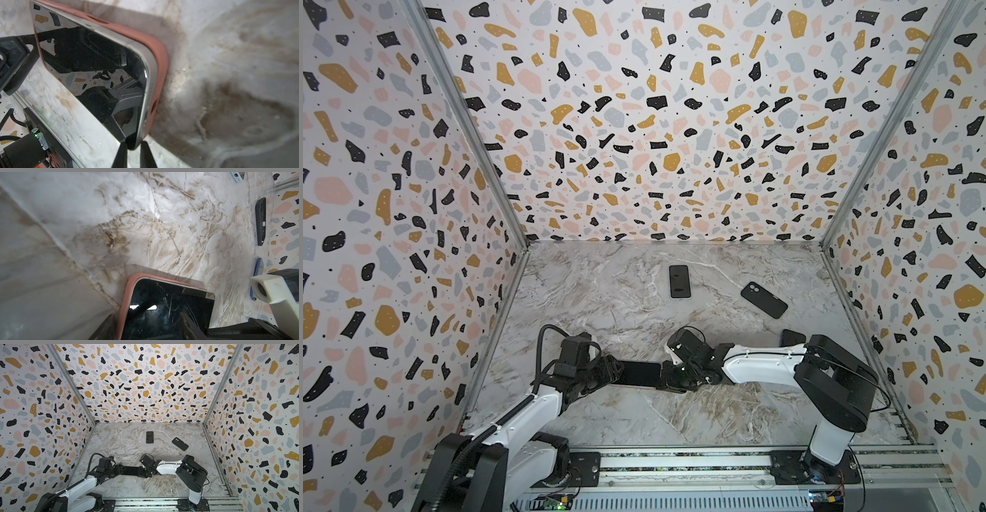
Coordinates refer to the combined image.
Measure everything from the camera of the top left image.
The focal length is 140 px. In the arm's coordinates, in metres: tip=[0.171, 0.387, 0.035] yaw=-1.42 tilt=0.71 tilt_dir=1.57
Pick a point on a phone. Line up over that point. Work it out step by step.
Phone: at (89, 67)
Spot straight below the gripper: (145, 134)
Error right in the picture ≈ -0.038 m
Error up in the picture ≈ 0.048 m
Picture right, in the arm's axes = (cos(yaw), sin(yaw)) = (cos(-1.42), sin(-1.42)) = (0.150, -0.989)
Picture up, in the arm's axes = (-sin(yaw), cos(yaw)) = (0.989, 0.150)
Move = error right × picture right + error up × picture up = -0.038 × (0.150, -0.989) + 0.048 × (0.989, 0.150) = (0.042, 0.045) m
New position = tip + move = (0.171, 0.387) + (0.042, 0.045) = (0.213, 0.432) m
Length of the move = √(0.042² + 0.045²) = 0.062 m
Already lined up (within 0.02 m)? 0.062 ≥ 0.02, so no
